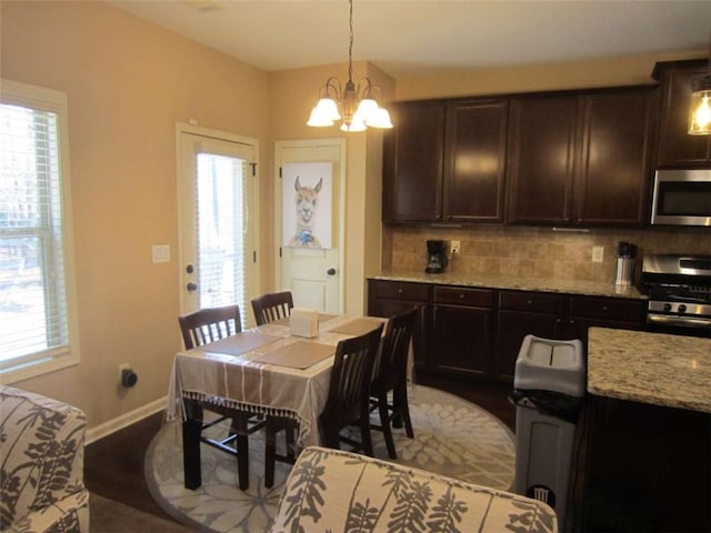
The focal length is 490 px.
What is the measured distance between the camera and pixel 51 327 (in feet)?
9.44

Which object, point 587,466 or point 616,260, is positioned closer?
point 587,466

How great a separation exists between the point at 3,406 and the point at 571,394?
212cm

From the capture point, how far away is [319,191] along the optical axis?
173 inches

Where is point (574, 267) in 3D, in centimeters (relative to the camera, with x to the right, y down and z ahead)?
(196, 0, 439)

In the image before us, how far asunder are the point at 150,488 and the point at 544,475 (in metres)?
1.99

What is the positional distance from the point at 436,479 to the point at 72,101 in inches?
115

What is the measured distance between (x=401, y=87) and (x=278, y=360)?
330 cm

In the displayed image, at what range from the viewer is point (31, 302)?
9.09 ft

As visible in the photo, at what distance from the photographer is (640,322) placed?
3.67 metres

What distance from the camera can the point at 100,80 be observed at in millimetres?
3049

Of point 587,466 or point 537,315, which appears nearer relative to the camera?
point 587,466

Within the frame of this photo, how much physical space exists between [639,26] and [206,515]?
404cm

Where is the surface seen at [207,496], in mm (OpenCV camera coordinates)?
(-765, 1189, 2533)

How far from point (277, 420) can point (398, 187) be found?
2785 millimetres

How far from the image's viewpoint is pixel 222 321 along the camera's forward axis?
2.95 meters

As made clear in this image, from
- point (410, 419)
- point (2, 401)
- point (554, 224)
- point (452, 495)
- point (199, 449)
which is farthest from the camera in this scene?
point (554, 224)

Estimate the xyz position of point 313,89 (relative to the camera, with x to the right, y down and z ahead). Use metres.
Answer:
(-0.37, -1.58, 4.38)

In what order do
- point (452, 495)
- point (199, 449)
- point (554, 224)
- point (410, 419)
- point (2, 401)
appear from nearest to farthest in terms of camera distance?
1. point (452, 495)
2. point (2, 401)
3. point (199, 449)
4. point (410, 419)
5. point (554, 224)

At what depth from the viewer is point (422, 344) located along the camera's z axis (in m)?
4.38

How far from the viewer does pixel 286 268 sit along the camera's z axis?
468 centimetres

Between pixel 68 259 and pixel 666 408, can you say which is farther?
pixel 68 259

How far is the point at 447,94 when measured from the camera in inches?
181
